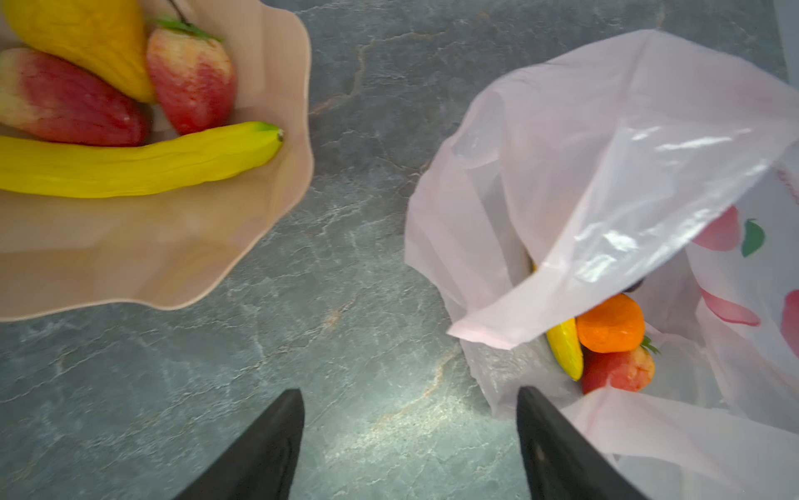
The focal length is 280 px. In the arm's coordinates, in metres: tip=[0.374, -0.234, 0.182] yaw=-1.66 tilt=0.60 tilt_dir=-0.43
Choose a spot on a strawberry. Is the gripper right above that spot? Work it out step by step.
Strawberry: at (619, 367)
Where the gripper would land: (358, 325)
Offset right in the image ≈ 0.243 m
Offset up in the image ≈ -0.041 m
Image right, in the arm's axes = (cos(yaw), sin(yaw)) = (cos(-1.66), sin(-1.66)) = (-0.089, -0.996)
Image up, in the arm's axes = (-sin(yaw), cos(yaw)) = (0.996, -0.089)
Move = offset right · image right + offset up · image up = 0.243 · (-0.089, -0.996) + (-0.041) · (0.996, -0.089) = (-0.062, -0.238) m
Target = tip + move = (0.374, -0.234) + (-0.062, -0.238) = (0.312, -0.472) m
Distance to move = √((-0.062)² + (-0.238)²) = 0.246 m
Lined up (within 0.02 m)? 0.246 ≥ 0.02, so no
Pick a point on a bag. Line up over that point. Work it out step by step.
Bag: at (606, 173)
Where the gripper would land: (358, 325)
Offset right in the image ≈ 0.076 m
Offset up in the image ≈ 0.077 m
Image right, in the arm's axes = (cos(yaw), sin(yaw)) = (cos(-1.66), sin(-1.66)) = (-0.089, -0.996)
Image up, in the arm's axes = (-sin(yaw), cos(yaw)) = (0.996, -0.089)
Move = offset right · image right + offset up · image up = 0.076 · (-0.089, -0.996) + 0.077 · (0.996, -0.089) = (0.070, -0.083) m
Target = tip + move = (0.374, -0.234) + (0.070, -0.083) = (0.444, -0.317) m
Distance to move = √(0.070² + (-0.083)²) = 0.109 m
Lined up before moving (within 0.02 m)? 0.109 ≥ 0.02, so no
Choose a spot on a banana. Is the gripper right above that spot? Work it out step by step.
Banana: at (564, 351)
Where the gripper would land: (358, 325)
Offset right in the image ≈ 0.196 m
Offset up in the image ≈ -0.027 m
Image right, in the arm's axes = (cos(yaw), sin(yaw)) = (cos(-1.66), sin(-1.66)) = (-0.089, -0.996)
Image up, in the arm's axes = (-sin(yaw), cos(yaw)) = (0.996, -0.089)
Move = offset right · image right + offset up · image up = 0.196 · (-0.089, -0.996) + (-0.027) · (0.996, -0.089) = (-0.044, -0.193) m
Target = tip + move = (0.374, -0.234) + (-0.044, -0.193) = (0.330, -0.427) m
Distance to move = √((-0.044)² + (-0.193)²) = 0.198 m
Lined up (within 0.02 m)? 0.198 ≥ 0.02, so no
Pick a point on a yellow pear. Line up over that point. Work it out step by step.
Yellow pear: at (86, 38)
Where the gripper would land: (358, 325)
Offset right in the image ≈ -0.172 m
Offset up in the image ≈ 0.176 m
Image right, in the arm's axes = (cos(yaw), sin(yaw)) = (cos(-1.66), sin(-1.66)) = (-0.089, -0.996)
Image up, in the arm's axes = (-sin(yaw), cos(yaw)) = (0.996, -0.089)
Move = offset right · image right + offset up · image up = -0.172 · (-0.089, -0.996) + 0.176 · (0.996, -0.089) = (0.191, 0.156) m
Target = tip + move = (0.374, -0.234) + (0.191, 0.156) = (0.565, -0.078) m
Distance to move = √(0.191² + 0.156²) = 0.247 m
Lined up before moving (within 0.02 m)? 0.247 ≥ 0.02, so no
